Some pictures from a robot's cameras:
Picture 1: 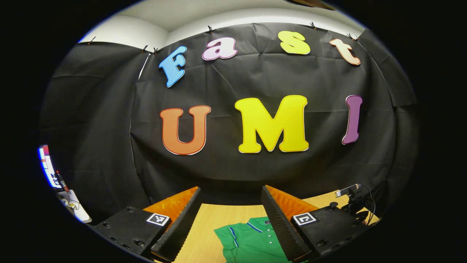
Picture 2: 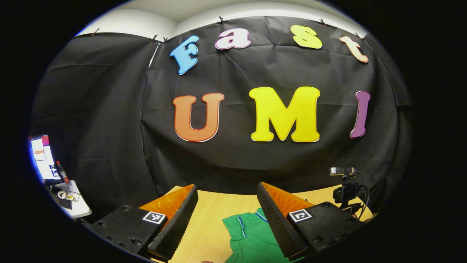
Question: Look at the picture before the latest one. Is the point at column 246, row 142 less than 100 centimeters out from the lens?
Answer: yes

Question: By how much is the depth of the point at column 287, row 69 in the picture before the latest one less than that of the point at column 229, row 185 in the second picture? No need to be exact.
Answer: 14 centimeters

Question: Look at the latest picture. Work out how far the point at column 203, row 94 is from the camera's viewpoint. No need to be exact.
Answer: 59 centimeters

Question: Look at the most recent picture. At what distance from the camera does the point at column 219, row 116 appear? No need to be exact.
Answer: 57 centimeters

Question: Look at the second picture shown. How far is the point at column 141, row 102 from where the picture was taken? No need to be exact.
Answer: 62 centimeters

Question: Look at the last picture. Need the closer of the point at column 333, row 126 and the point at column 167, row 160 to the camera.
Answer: the point at column 333, row 126

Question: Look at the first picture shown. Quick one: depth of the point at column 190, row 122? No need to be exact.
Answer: 59 centimeters

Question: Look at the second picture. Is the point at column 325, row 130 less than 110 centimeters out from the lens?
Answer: yes

